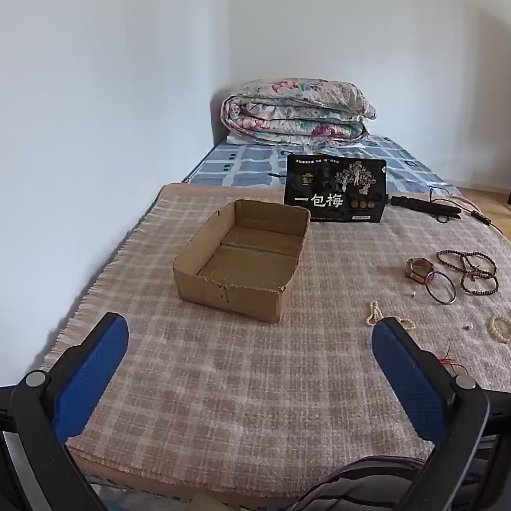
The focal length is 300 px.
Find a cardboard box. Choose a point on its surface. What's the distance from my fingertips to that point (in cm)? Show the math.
Where the fingertips would meet: at (246, 310), depth ≈ 13.1 cm
Cardboard box: at (239, 265), depth ≈ 51.4 cm
Forward = object depth − fingertip depth = 51.4 − 13.1 = 38.3 cm
Right of the fingertips ≈ -1.3 cm
Down from the fingertips ≈ 2.1 cm
Straight-line distance = √(forward² + right² + down²) = √(38.3² + (-1.3)² + 2.1²) = 38.4 cm
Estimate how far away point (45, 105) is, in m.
0.327
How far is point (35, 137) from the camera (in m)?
0.321
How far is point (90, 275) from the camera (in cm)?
48.6
